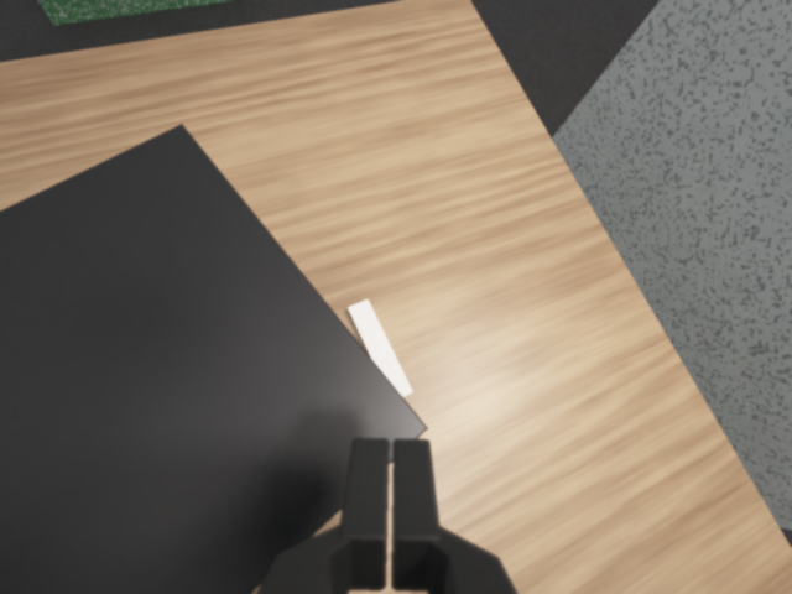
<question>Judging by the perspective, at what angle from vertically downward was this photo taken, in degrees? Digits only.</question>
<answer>20</answer>
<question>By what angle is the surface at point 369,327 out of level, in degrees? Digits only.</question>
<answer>0</answer>
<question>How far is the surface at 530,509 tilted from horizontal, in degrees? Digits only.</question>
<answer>0</answer>
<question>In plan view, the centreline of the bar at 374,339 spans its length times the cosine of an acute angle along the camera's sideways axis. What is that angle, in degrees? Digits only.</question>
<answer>64</answer>
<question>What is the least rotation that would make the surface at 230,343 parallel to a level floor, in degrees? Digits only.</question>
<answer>0</answer>
